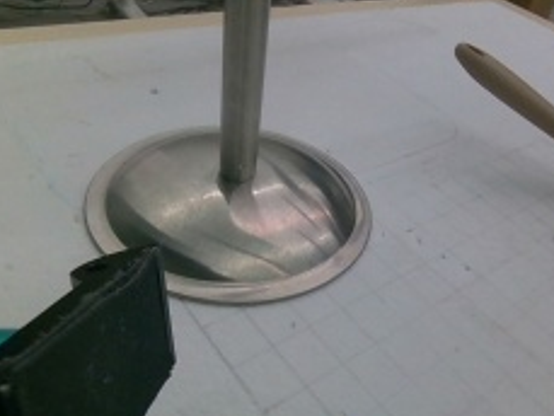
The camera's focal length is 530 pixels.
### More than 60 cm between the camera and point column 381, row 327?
no

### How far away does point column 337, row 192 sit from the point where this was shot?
31.2 cm

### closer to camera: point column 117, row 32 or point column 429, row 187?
point column 429, row 187

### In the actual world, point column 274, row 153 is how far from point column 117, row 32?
20.2 cm

